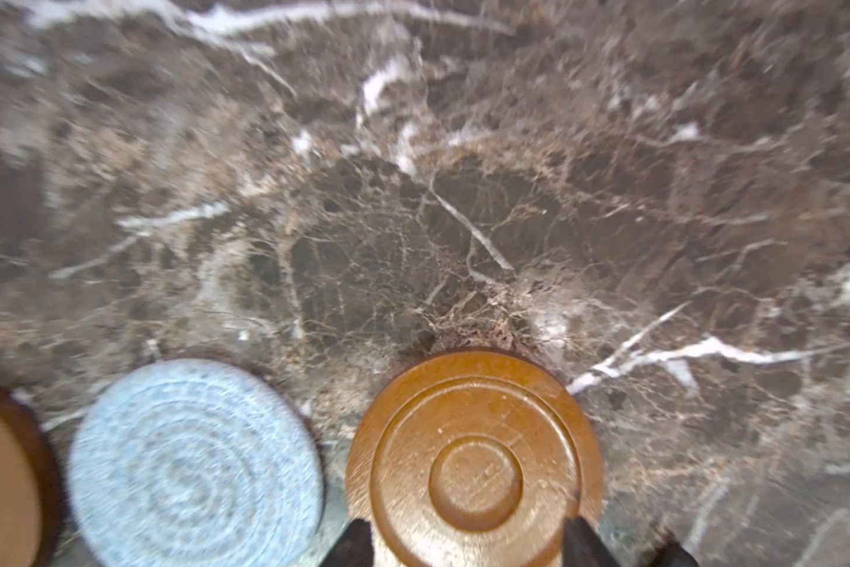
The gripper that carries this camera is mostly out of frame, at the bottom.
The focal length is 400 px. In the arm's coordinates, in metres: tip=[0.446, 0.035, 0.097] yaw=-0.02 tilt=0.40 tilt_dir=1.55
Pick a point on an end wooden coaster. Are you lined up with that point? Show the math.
End wooden coaster: pixel (473, 468)
Going straight down, the gripper lands at: (466, 431)
Error right in the picture ≈ 0.003 m
Error up in the picture ≈ -0.016 m
Picture right, in the arm's axes = (cos(yaw), sin(yaw)) = (cos(-0.02), sin(-0.02)) = (1.000, -0.020)
Picture up, in the arm's axes = (-sin(yaw), cos(yaw)) = (0.020, 1.000)
Move = error right × picture right + error up × picture up = 0.003 × (1.000, -0.020) + (-0.016) × (0.020, 1.000) = (0.003, -0.016) m
Goal = tip + move = (0.446, 0.035) + (0.003, -0.016) = (0.449, 0.019) m
Distance to move = √(0.003² + (-0.016)²) = 0.016 m
Lined up (within 0.02 m)? 0.016 < 0.02, so yes
